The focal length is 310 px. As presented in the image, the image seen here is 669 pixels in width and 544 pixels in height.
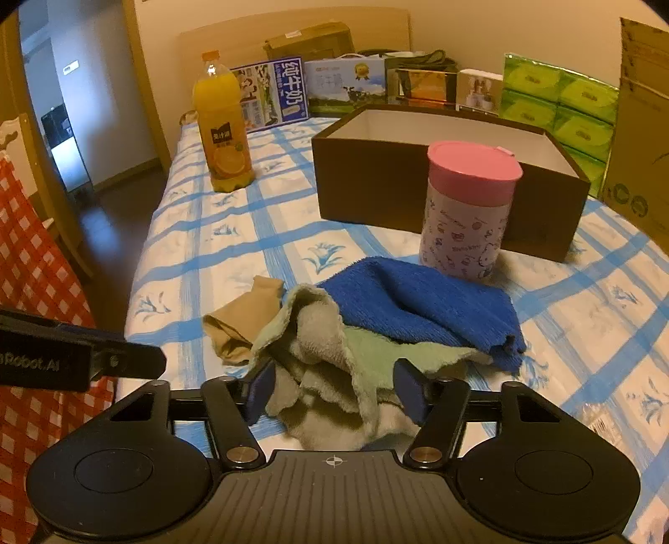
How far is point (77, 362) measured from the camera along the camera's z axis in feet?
0.296

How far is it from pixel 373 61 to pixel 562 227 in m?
0.731

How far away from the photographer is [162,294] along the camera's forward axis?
1.118 ft

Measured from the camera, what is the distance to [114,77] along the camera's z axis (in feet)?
5.575

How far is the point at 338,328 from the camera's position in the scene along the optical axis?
18.1cm

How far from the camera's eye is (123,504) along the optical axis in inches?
1.36

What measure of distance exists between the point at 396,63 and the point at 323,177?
67.4cm

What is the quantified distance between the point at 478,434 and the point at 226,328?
22.1 centimetres

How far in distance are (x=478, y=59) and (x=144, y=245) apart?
61.29 inches

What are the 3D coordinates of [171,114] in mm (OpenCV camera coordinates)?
(-900, -962, 1357)

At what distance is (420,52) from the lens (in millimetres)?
1241

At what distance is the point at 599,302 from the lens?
26.5cm

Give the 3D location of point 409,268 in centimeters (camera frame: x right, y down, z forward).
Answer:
(6.2, -1.7, 25.5)

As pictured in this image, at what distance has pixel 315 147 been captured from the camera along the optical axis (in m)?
0.354

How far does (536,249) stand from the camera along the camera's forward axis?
12.86 inches

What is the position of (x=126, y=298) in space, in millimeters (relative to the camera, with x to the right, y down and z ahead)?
(-957, 46, 1212)

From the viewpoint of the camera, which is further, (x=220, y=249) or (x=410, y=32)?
(x=410, y=32)

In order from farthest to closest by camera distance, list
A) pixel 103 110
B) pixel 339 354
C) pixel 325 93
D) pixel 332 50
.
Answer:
1. pixel 103 110
2. pixel 332 50
3. pixel 325 93
4. pixel 339 354

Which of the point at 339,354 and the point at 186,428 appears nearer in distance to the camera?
the point at 339,354

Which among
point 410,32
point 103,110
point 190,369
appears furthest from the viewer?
point 103,110

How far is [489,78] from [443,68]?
0.919 meters

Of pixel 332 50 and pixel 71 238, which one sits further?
pixel 71 238

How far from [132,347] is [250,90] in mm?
908
